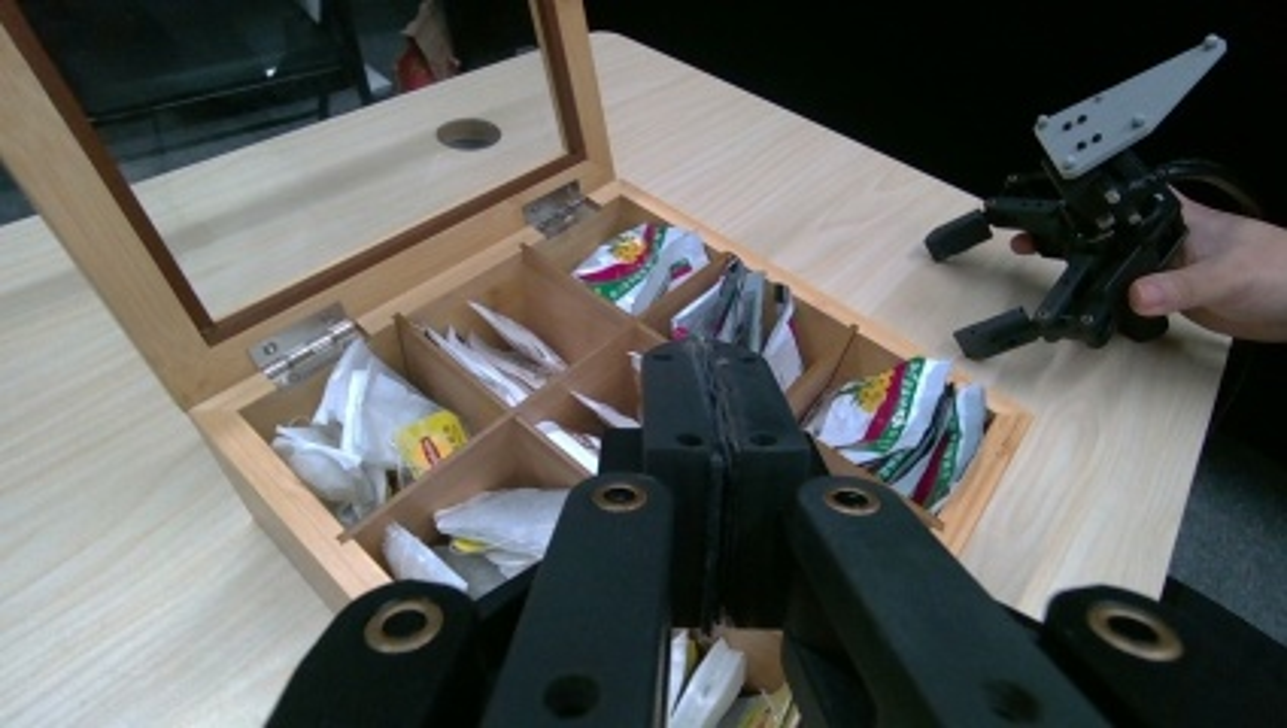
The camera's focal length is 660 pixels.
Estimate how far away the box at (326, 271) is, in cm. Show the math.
Actual size ≈ 22.4 cm
Endpoints: (168, 384), (592, 85)
Apparent size = √((592 - 168)² + (384 - 85)²) = 519 px
Distance from the camera = focal length × actual size / apparent size = 660 × 22.4 / 519 = 28.5 cm
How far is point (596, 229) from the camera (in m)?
0.339
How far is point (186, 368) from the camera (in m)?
0.226
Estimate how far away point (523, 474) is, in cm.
25.4
